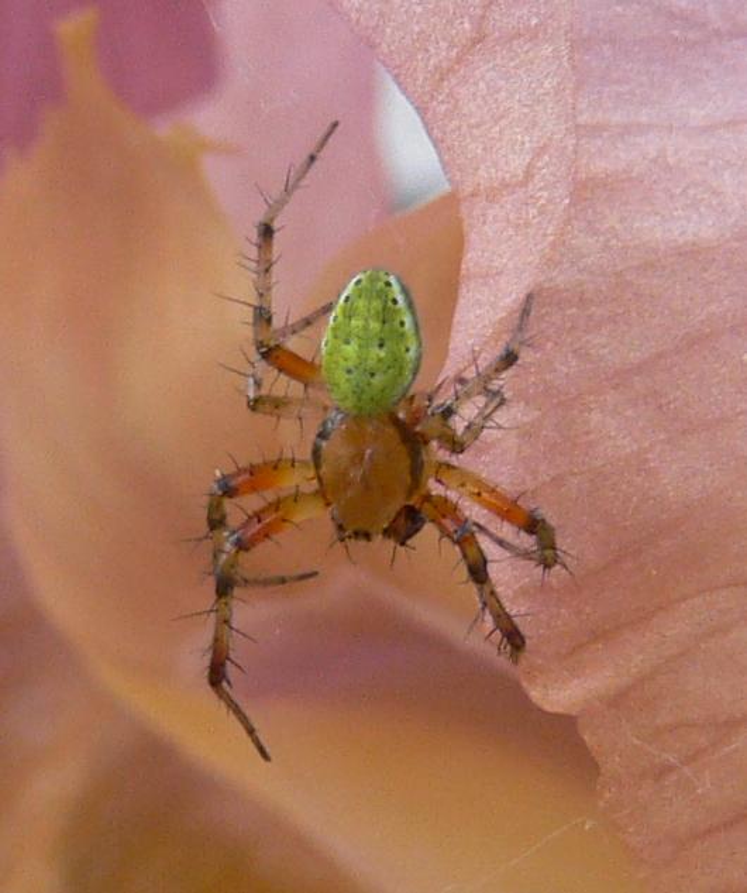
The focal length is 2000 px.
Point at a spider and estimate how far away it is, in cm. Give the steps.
Position in the image: (360, 443)
Endpoints: (264, 754), (331, 127)
Apparent span = √((331 − 264)² + (754 − 127)²) = 631 px
Real span ≈ 1.1 cm
Depth = focal length × real span / apparent span = 2000 × 1.1 / 631 = 3.5 cm
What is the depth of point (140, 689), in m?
0.039
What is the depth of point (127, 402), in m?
0.039
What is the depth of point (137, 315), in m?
0.039
